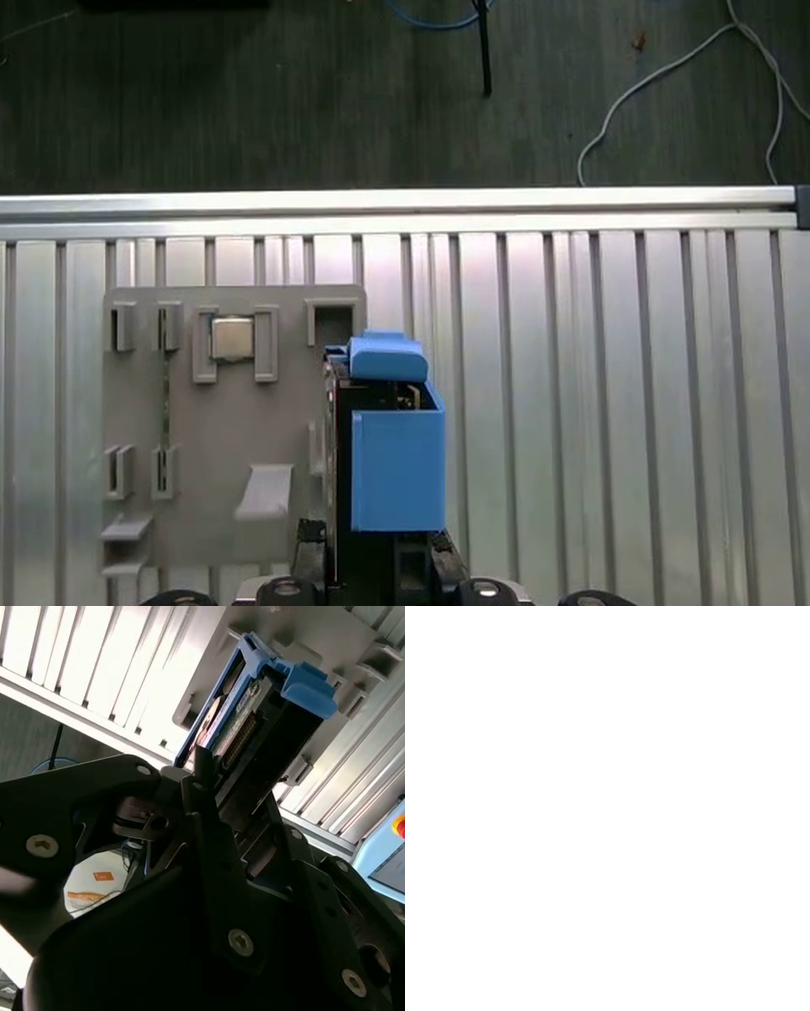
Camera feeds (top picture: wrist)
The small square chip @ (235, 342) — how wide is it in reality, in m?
0.031 m
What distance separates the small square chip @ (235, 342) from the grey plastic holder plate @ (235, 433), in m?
0.071 m
